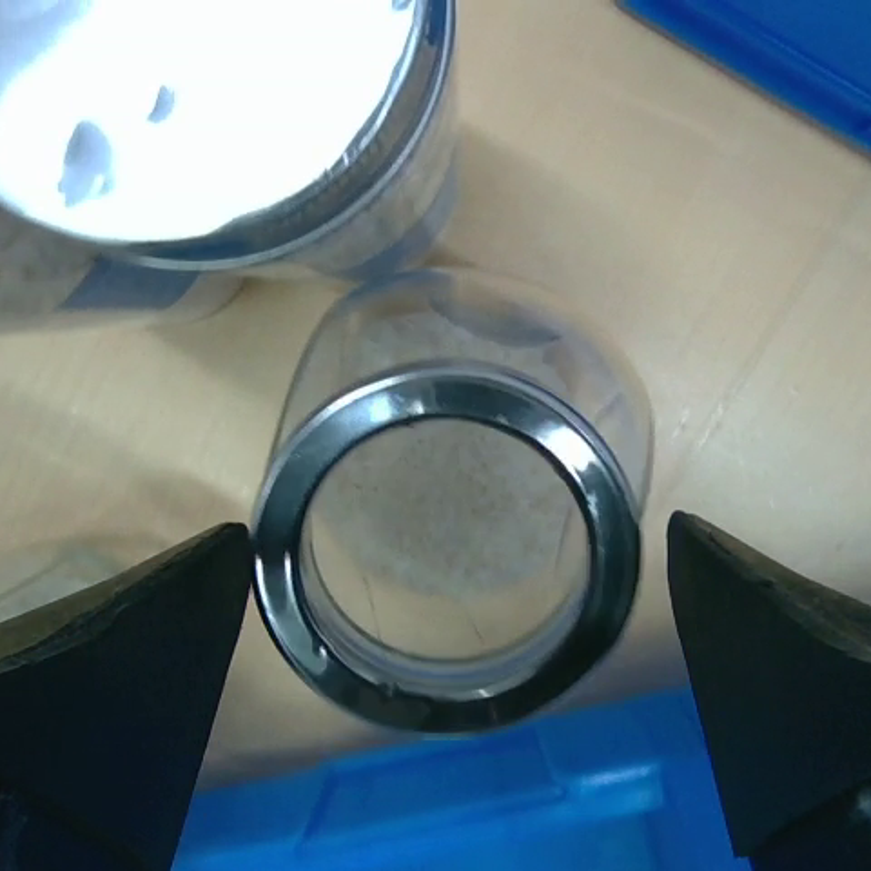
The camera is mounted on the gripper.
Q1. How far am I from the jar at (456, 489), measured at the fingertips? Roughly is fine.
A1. Around 82 mm.

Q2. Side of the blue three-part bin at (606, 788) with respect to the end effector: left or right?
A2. Right.

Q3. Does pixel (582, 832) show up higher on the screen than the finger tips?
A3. No.

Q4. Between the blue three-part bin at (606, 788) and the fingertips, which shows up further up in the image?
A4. The fingertips.

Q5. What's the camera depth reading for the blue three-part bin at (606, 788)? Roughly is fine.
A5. Around 189 mm.

